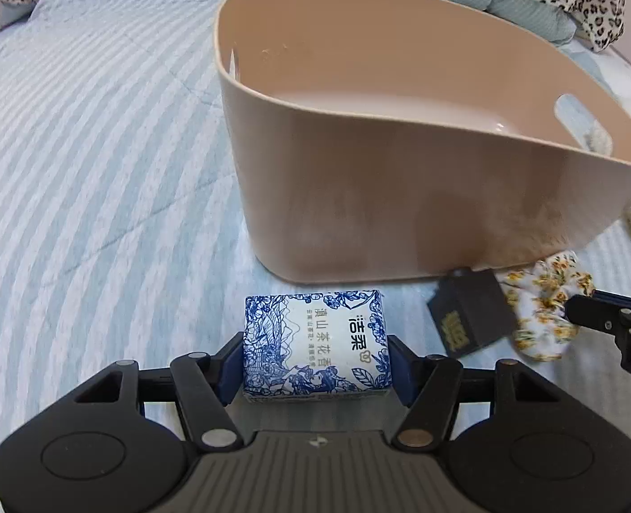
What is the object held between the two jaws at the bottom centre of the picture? It is a small rectangular package with a blue-and-white floral design and Chinese writing.
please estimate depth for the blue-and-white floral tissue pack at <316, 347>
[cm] 13.1
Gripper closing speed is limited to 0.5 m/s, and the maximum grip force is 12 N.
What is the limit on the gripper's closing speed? 0.5 m/s
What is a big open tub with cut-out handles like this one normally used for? It is normally used for storing and carrying household items.
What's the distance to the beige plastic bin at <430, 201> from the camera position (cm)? 11.5
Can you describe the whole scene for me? A black gripper is reaching over a bed or similar soft surface covered in pale blue and white striped fabric, with its jaws around a small patterned package. A large tub stands behind it, with a dark box and a bunched floral fabric item nearby. Part of another black device shows at the right edge, and some cushions or fabrics are visible at the top.
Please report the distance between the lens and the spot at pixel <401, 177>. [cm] 10.2
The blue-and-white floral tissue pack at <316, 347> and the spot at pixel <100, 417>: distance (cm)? 8.8
